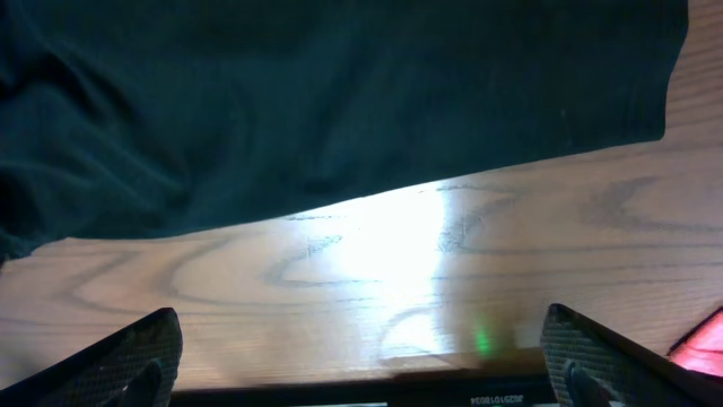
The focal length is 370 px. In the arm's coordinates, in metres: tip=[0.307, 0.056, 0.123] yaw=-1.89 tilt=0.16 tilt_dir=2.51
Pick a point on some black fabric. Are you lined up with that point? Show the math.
Black fabric: pixel (205, 114)
Where the gripper would land: (371, 138)
Offset right in the image ≈ -0.090 m
Offset up in the image ≈ 0.012 m
Image right, in the arm's axes = (cos(yaw), sin(yaw)) = (cos(-1.89), sin(-1.89)) = (-0.314, -0.949)
Image up, in the arm's axes = (-sin(yaw), cos(yaw)) = (0.949, -0.314)
Move = offset right × image right + offset up × image up = -0.090 × (-0.314, -0.949) + 0.012 × (0.949, -0.314) = (0.040, 0.082) m
Goal = tip + move = (0.307, 0.056) + (0.040, 0.082) = (0.347, 0.138) m
Length of the move = √(0.040² + 0.082²) = 0.091 m
Lined up (within 0.02 m)? 0.091 ≥ 0.02, so no
